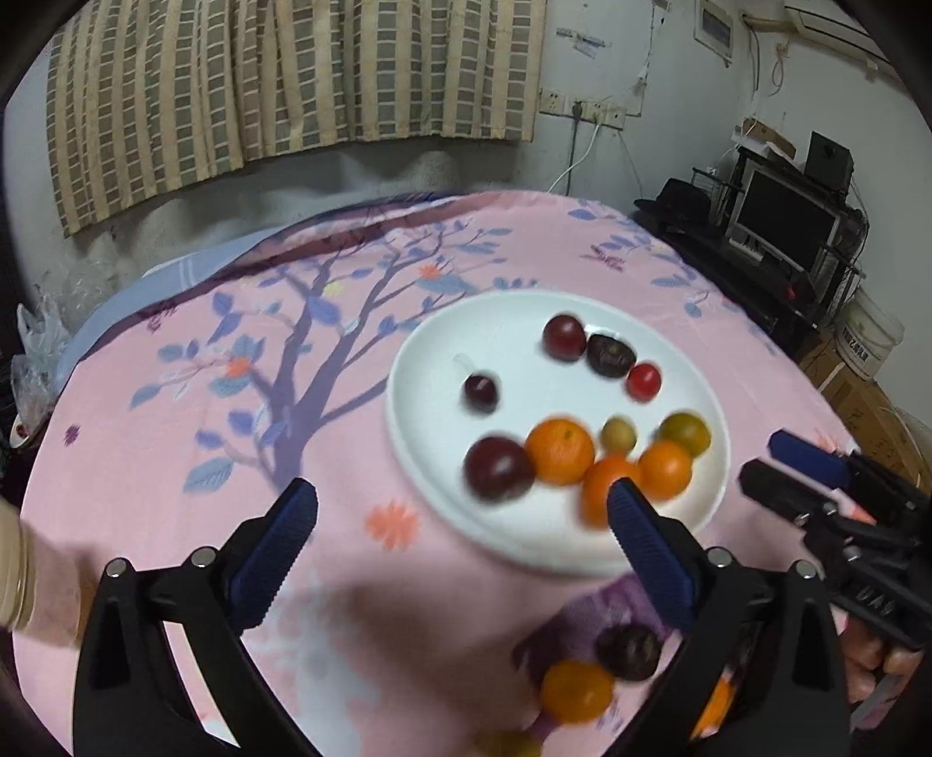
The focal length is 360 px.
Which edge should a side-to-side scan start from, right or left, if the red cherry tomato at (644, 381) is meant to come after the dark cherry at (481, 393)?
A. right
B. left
B.
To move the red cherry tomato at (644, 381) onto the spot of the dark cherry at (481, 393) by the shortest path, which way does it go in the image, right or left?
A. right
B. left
B.
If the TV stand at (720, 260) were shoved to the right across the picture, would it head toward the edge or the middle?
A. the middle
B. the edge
B.
